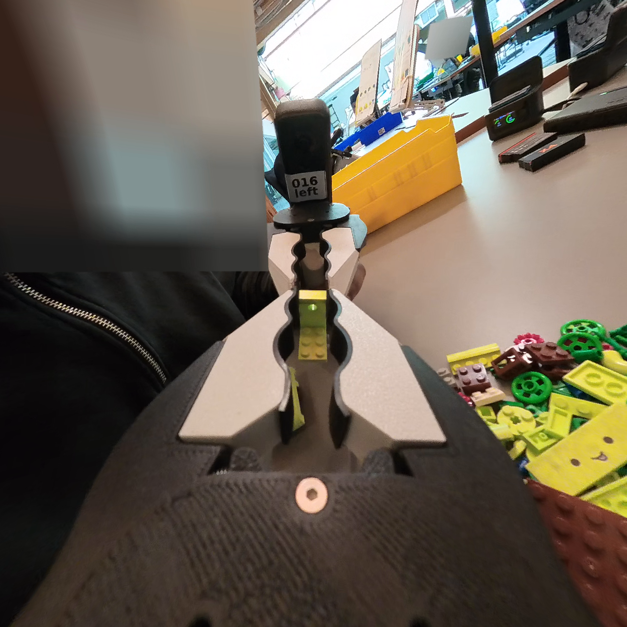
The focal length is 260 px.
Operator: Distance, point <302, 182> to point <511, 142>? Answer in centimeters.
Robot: It comes to 44.3 centimeters.
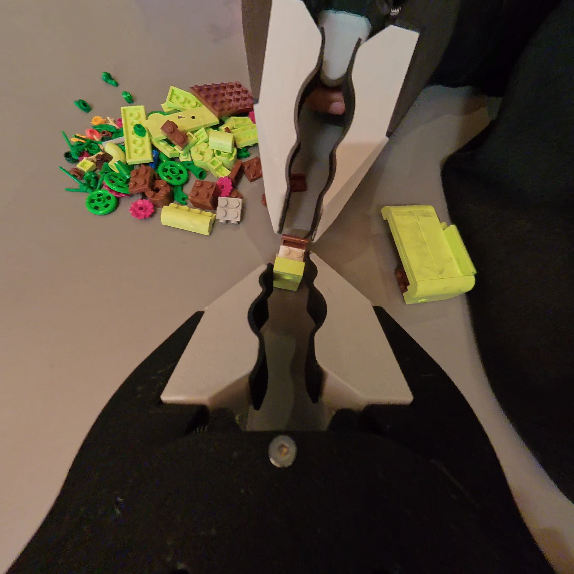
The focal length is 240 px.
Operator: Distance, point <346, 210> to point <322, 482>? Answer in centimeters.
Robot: It comes to 17.1 centimeters.
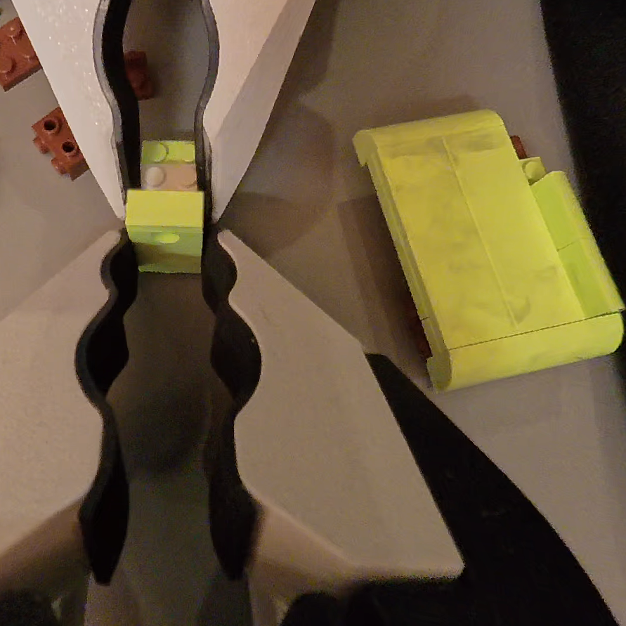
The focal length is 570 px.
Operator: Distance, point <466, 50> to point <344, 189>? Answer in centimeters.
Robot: It comes to 5.7 centimeters.
